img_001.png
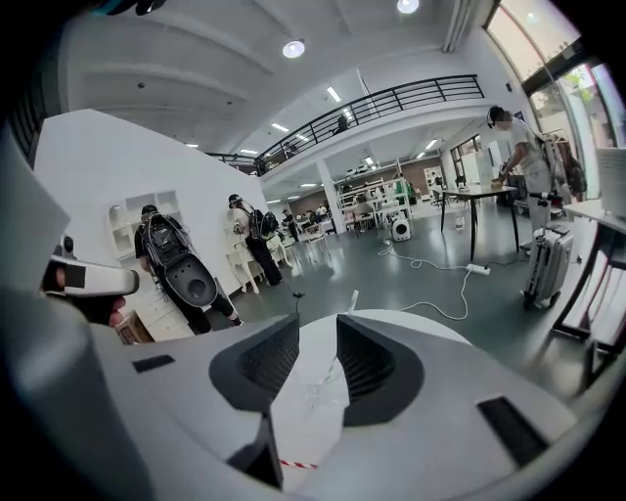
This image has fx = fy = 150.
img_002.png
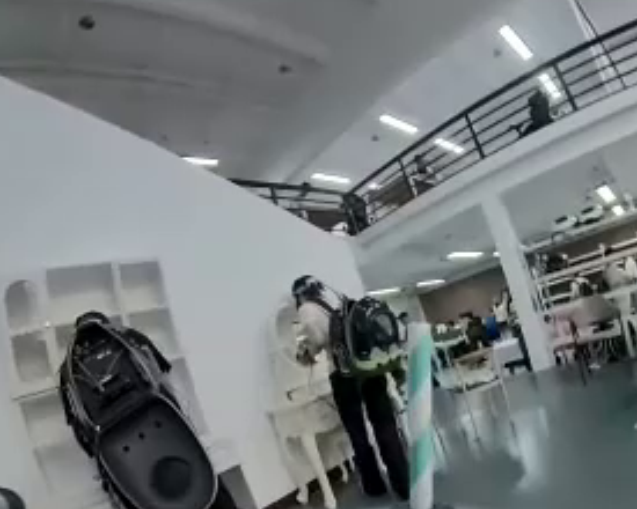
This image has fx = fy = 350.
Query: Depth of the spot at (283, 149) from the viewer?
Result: 8.49 meters
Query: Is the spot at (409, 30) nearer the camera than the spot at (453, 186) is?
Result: no
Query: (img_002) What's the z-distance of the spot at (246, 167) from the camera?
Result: 9.55 meters
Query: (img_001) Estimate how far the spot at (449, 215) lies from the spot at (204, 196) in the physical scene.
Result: 5.35 meters
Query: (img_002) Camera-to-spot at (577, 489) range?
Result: 1.12 meters
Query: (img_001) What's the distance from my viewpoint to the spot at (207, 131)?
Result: 4.79 meters
